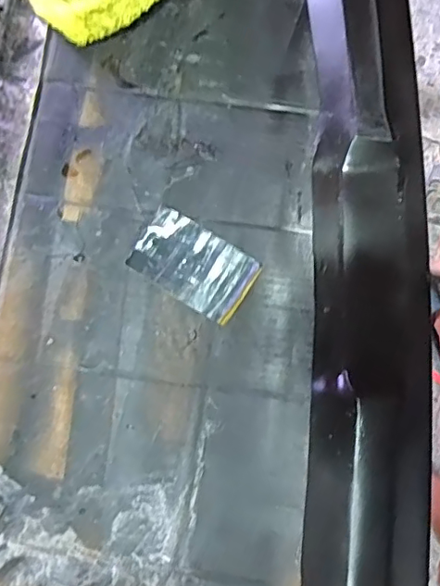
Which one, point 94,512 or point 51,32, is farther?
point 51,32

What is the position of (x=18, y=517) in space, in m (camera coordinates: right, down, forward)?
(-0.177, 0.198, 0.517)

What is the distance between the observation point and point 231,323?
52.0cm

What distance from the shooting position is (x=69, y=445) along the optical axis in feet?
1.708

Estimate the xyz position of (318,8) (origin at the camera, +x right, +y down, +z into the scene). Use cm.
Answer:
(9.4, -27.3, 50.8)

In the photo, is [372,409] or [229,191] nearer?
[372,409]

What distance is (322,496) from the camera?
0.451 m

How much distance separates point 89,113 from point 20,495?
0.366 meters

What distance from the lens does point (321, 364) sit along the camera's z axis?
18.87 inches

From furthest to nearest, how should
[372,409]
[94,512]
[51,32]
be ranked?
[51,32] → [94,512] → [372,409]

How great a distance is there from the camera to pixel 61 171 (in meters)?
0.554

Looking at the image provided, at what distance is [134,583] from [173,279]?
0.267 meters

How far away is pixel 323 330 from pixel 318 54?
0.869 ft

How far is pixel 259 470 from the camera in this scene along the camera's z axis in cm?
50.3

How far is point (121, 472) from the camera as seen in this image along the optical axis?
1.681 ft

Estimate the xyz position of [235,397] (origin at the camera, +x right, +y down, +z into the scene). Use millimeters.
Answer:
(15, 96, 514)

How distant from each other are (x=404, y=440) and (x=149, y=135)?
36.8 centimetres

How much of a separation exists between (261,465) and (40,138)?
384mm

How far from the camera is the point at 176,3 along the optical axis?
1.847 ft

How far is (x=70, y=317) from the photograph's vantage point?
0.536m

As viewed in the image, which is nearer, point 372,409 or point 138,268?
point 372,409

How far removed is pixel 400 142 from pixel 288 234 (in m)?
0.134

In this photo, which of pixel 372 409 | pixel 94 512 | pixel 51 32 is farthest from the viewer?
pixel 51 32
